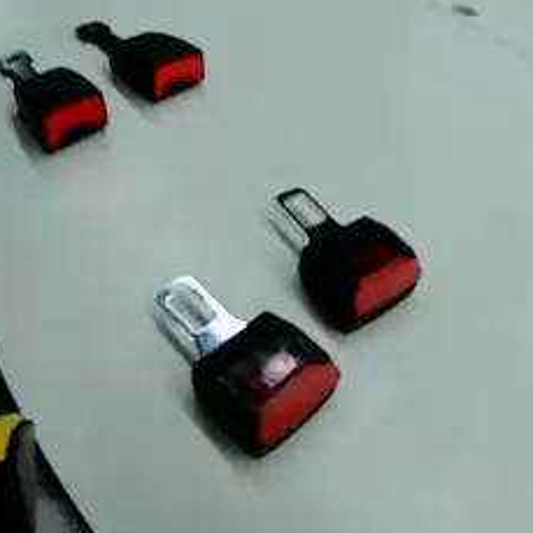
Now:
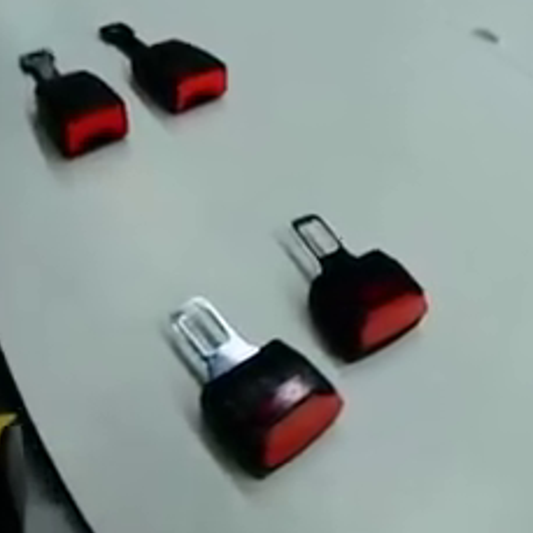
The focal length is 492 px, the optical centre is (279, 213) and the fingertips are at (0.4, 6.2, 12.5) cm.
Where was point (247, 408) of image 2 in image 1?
[240, 384]
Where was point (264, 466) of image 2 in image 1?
[260, 445]
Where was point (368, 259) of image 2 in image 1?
[357, 227]
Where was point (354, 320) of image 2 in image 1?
[347, 288]
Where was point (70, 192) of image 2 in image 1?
[53, 184]
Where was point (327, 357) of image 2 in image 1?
[320, 327]
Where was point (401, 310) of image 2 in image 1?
[394, 276]
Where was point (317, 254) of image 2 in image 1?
[304, 226]
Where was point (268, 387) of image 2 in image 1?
[261, 361]
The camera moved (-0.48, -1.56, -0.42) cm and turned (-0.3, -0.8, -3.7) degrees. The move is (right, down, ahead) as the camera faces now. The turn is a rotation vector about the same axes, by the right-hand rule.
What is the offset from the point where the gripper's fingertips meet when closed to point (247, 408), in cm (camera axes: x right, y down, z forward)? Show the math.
Match in image 1: (240, 384)
Lens distortion: too large to triangulate
Estimated depth ≈ 19.3 cm
Right of the camera ≈ -1.3 cm
Down from the camera ≈ 8.1 cm
Offset = (right, down, depth) − fingertips = (-1.3, 8.1, 19.3) − (0.4, 6.2, 12.5) = (-1.7, 1.9, 6.8) cm
Is that point where the fingertips would close? no
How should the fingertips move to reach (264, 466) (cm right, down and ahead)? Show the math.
Match in image 1: (260, 445)
Lens distortion: too large to triangulate
Estimated depth ≈ 18.8 cm
Right of the camera ≈ -0.6 cm
Down from the camera ≈ 10.7 cm
Offset = (right, down, depth) − fingertips = (-0.6, 10.7, 18.8) − (0.4, 6.2, 12.5) = (-1.0, 4.5, 6.3) cm
Is that point where the fingertips would close? no
